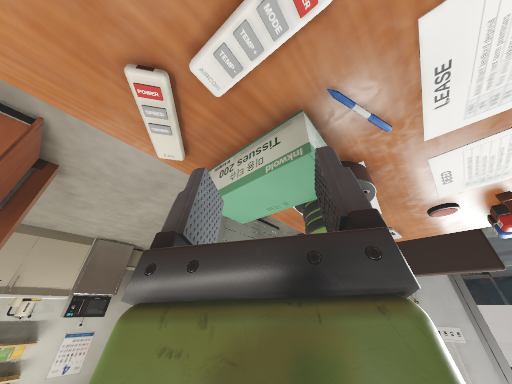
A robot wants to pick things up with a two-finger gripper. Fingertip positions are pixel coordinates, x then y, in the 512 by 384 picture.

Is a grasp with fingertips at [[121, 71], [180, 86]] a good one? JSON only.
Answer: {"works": false, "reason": "off_balance"}

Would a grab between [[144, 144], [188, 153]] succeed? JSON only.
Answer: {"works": false, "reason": "off_balance"}

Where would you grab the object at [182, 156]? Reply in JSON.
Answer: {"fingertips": [[139, 116], [186, 123]]}

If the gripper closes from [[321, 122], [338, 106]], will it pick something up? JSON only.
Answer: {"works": false, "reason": "misses"}

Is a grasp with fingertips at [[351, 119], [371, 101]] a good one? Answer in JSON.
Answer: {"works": true}

